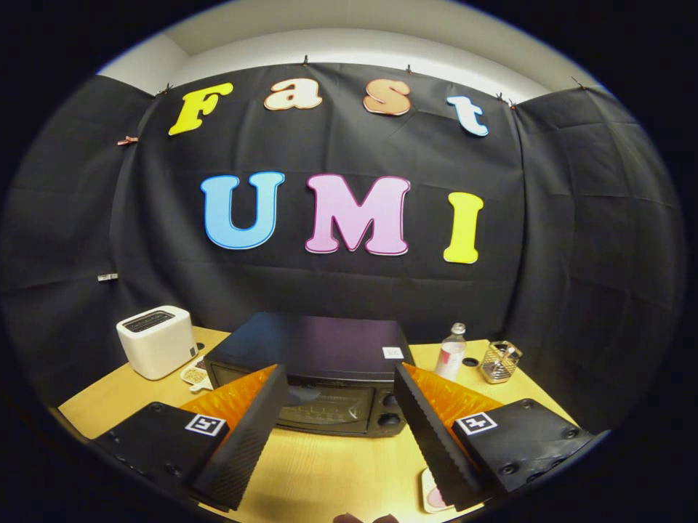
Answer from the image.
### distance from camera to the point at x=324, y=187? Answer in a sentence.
The point at x=324, y=187 lies at roughly 780mm from the camera.

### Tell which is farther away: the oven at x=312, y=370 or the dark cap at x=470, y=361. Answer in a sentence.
Of the oven at x=312, y=370 and the dark cap at x=470, y=361, the more distant from the viewpoint is the dark cap.

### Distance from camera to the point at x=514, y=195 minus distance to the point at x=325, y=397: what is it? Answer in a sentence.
Relative to the camera, the point at x=514, y=195 is deeper than the point at x=325, y=397 by 561mm.

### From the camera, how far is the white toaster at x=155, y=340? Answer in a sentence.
Relative to the camera, the white toaster at x=155, y=340 sits at a depth of 380mm.

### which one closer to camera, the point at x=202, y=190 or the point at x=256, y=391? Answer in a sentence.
Between the point at x=202, y=190 and the point at x=256, y=391, the one that comes first in depth is the point at x=256, y=391.

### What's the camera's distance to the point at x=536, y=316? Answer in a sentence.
The distance from the camera to the point at x=536, y=316 comes out to 777mm.

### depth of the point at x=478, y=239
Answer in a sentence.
Along the camera's viewing axis, the point at x=478, y=239 is 842mm out.

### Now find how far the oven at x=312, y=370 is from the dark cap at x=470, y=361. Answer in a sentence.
The distance separating the dark cap at x=470, y=361 and the oven at x=312, y=370 is roughly 520mm.

